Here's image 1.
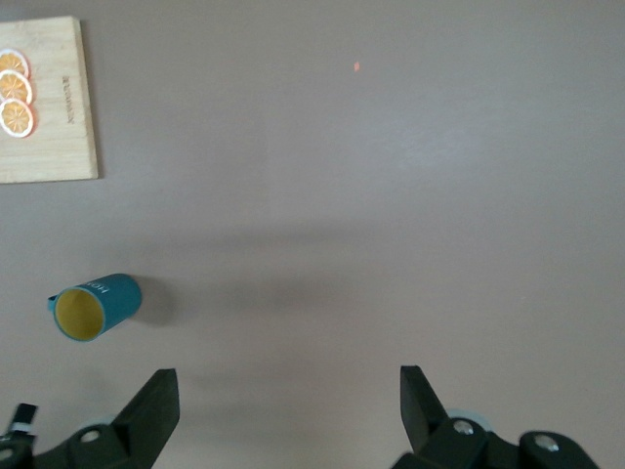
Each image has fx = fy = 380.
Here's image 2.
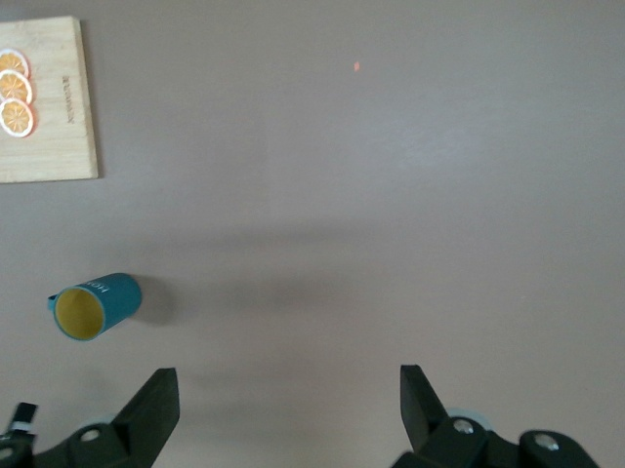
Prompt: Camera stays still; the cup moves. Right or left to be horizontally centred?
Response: Right

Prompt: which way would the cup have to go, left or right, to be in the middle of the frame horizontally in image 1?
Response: Right

